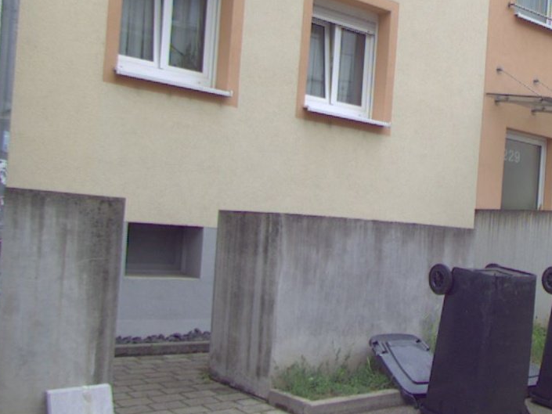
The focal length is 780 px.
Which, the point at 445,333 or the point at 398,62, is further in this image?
the point at 398,62

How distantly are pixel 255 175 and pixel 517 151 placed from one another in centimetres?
493

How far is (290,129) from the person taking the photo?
8282 mm

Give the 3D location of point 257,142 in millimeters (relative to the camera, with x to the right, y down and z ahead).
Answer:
(-185, -636, 8028)

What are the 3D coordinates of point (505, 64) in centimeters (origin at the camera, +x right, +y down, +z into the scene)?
(307, -185, 1022)

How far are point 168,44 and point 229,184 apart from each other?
1.43m

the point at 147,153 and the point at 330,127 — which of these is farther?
the point at 330,127

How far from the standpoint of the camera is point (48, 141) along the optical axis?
686 cm

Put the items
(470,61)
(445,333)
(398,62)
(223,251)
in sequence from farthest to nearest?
(470,61)
(398,62)
(223,251)
(445,333)

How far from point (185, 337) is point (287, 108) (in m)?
2.54

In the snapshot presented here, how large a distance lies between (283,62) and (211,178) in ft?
4.79

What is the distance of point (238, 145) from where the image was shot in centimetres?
792

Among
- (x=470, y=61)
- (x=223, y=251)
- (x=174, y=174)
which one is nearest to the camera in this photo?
(x=223, y=251)

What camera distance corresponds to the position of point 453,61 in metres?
9.62

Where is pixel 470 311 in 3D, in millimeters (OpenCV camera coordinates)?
(1244, 649, 4880)

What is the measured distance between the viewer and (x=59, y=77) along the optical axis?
22.7 feet

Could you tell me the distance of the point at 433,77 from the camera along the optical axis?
370 inches

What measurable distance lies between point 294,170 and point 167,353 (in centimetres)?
244

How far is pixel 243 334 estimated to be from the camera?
5673mm

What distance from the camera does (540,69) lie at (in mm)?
10626

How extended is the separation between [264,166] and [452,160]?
2.83 metres

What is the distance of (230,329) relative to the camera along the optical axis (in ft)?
19.2

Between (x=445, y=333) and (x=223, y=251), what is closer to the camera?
(x=445, y=333)
